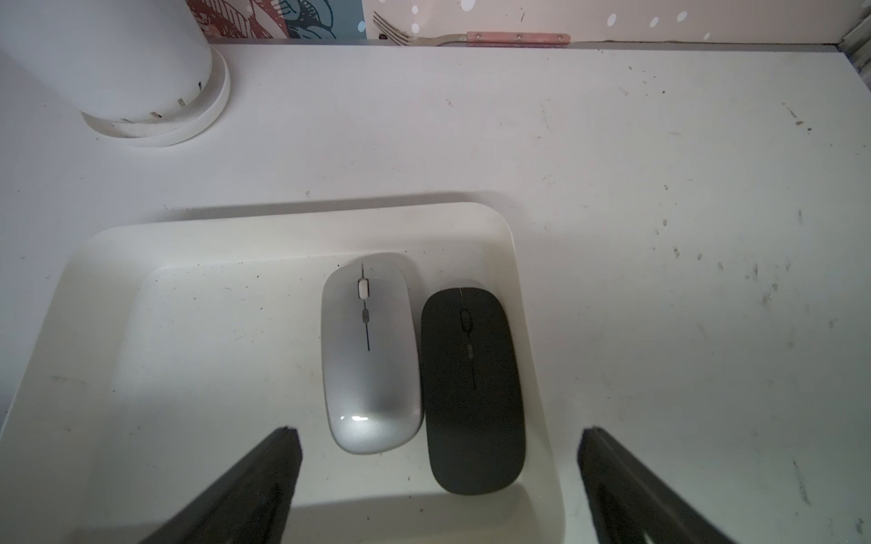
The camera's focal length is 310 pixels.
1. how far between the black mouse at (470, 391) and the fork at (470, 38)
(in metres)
Looks like 0.35 metres.
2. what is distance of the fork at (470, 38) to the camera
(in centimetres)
35 centimetres, roughly.
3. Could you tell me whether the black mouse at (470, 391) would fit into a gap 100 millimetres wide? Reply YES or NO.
YES.
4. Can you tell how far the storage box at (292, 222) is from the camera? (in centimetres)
Its depth is about 20 centimetres.
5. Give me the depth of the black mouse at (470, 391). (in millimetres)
Around 177 millimetres.
